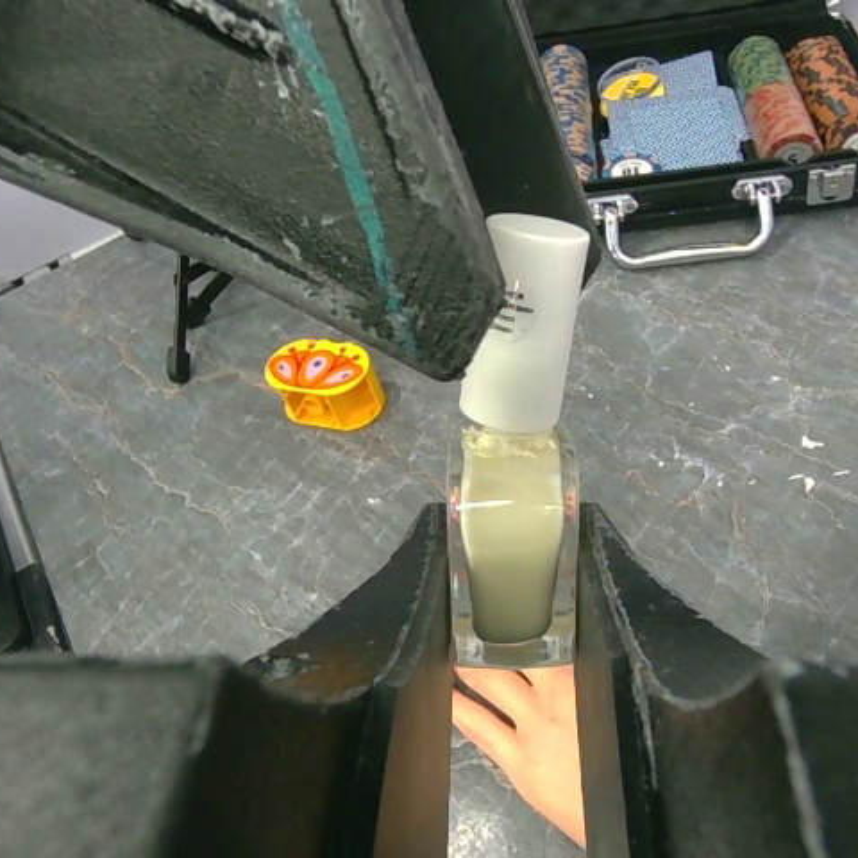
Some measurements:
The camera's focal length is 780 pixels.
If you subtract the horizontal image position of the orange toy seen at (322, 376) from that of the white cap seen at (517, 370), measured from the left edge, is the result positive? yes
Which direction, left or right, is a sideways-moving arm going if it passes over the orange toy seen at (322, 376) before the white cap seen at (517, 370)? right
